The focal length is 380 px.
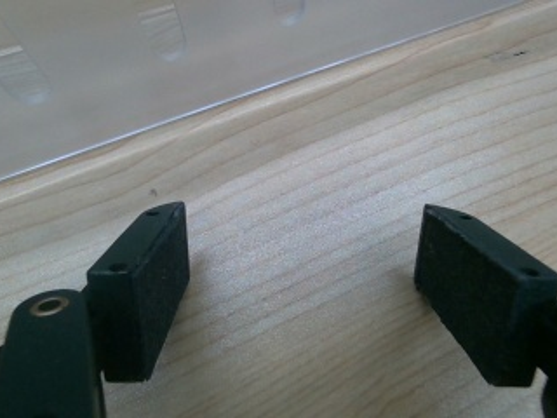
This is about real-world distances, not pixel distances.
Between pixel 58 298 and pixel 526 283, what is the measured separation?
9.0 centimetres

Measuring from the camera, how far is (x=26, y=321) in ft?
0.210

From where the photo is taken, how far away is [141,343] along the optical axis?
0.075 metres

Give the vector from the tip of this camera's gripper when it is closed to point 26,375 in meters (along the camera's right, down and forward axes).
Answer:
(-0.043, 0.017, -0.060)

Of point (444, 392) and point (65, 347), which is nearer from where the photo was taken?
point (65, 347)

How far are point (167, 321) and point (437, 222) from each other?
2.99 inches

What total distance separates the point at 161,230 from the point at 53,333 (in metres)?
0.032

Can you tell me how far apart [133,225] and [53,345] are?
0.121 feet

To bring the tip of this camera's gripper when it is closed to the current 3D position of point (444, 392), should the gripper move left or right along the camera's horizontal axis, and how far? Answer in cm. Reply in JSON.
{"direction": "right", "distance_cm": 5.1}

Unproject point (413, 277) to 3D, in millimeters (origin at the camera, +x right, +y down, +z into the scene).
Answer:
(51, 26, 146)

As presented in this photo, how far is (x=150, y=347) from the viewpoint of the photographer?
8.0 cm

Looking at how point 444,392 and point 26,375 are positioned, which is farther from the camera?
point 444,392

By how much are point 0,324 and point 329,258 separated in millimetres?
123

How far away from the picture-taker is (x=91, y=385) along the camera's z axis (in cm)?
5.3

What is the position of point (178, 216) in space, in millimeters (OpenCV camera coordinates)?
(-27, 2, 102)

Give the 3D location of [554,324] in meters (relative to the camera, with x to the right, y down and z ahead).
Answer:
(0.053, 0.023, 0.075)

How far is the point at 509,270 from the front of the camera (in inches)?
3.04

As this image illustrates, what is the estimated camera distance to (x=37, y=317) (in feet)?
0.213

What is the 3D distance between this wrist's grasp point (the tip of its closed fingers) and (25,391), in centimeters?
7.7

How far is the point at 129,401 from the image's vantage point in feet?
0.384

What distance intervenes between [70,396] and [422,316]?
0.122 meters

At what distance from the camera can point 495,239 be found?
90 mm

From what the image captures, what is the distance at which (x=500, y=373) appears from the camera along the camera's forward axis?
0.267 feet
